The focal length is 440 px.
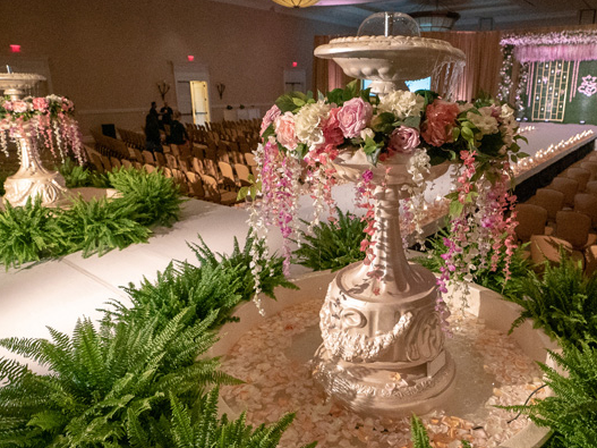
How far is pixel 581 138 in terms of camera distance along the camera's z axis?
36.6ft

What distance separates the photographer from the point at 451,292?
279 cm

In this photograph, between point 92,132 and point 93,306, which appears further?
point 92,132

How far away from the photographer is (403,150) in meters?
1.54

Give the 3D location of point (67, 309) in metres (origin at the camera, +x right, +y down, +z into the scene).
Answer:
(-1.41, 0.53, 2.94)

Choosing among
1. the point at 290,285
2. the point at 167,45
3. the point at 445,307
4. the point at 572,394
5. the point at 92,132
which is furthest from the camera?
the point at 167,45

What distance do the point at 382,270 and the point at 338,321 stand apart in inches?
12.8

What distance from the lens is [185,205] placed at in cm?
497

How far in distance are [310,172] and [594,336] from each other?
1.71 meters

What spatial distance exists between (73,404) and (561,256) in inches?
100

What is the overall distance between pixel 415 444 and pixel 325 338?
85 cm

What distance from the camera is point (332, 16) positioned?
19.2 meters

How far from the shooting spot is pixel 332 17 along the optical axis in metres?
19.3

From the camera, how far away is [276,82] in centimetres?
1868

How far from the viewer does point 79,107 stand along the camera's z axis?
13.5m

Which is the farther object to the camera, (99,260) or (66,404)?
(99,260)

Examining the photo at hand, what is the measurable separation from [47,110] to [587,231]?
17.6 feet

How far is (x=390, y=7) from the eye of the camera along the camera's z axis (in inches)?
672

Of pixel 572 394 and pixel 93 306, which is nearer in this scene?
pixel 572 394

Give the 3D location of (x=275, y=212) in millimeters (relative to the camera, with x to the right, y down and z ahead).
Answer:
(-86, -48, 1869)

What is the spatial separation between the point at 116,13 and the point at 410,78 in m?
14.6

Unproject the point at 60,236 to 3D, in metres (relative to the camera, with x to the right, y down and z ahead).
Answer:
(-1.88, 0.10, 3.80)

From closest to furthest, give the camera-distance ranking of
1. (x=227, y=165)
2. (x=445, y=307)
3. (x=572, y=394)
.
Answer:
(x=572, y=394)
(x=445, y=307)
(x=227, y=165)
